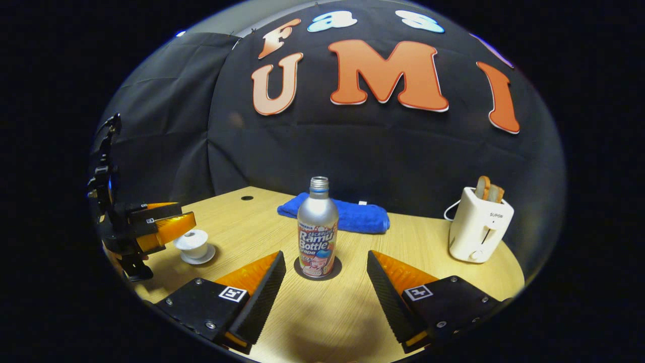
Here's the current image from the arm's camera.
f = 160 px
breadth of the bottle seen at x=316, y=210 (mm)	45
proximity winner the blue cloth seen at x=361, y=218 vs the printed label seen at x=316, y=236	printed label
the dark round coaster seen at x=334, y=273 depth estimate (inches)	9
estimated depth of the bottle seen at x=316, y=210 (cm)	17
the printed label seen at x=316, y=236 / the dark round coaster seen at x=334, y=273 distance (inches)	4
